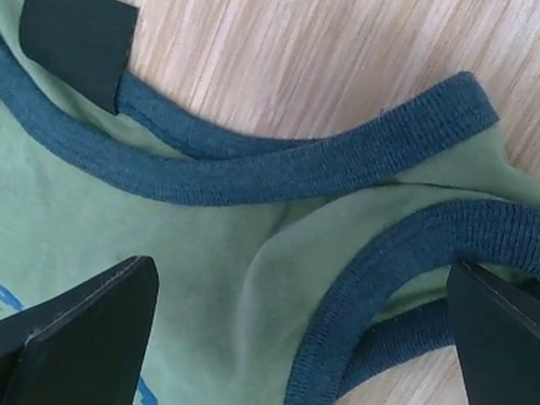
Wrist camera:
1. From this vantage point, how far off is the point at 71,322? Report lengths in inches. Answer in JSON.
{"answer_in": 4.0}
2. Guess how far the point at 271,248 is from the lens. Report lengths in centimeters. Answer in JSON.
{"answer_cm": 18.5}
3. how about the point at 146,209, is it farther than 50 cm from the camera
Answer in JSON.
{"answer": false}
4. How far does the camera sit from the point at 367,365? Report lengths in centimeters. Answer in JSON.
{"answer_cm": 17.9}
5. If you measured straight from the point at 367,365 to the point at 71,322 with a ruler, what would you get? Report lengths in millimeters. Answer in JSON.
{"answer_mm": 107}
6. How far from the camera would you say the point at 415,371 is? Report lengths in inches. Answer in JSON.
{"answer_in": 7.1}
